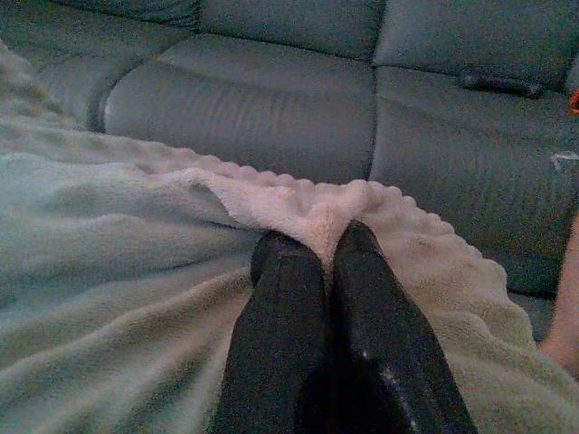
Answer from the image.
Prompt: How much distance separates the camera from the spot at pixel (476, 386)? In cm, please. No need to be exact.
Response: roughly 8 centimeters

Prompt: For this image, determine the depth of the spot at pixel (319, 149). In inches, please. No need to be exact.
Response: roughly 27 inches

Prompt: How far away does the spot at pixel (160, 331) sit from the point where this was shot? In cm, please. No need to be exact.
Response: roughly 9 centimeters

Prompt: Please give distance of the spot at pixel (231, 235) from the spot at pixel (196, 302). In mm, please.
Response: roughly 23 millimeters

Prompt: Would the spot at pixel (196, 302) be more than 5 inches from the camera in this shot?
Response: nope

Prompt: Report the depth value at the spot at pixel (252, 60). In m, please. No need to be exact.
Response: roughly 0.93 meters

